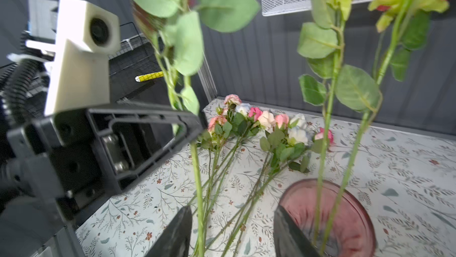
1. Robot gripper question: is the white bloom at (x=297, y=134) within 33 centimetres of the fingertips in a straight line? (Y/N)
N
2. Does the claw lie to the left of the pink vase here? (Y/N)
Y
3. In the image, should the pink vase move up or down to reach the white bloom?
up
4. To be at the white bloom, must the pink vase go farther from the camera or closer to it?
farther
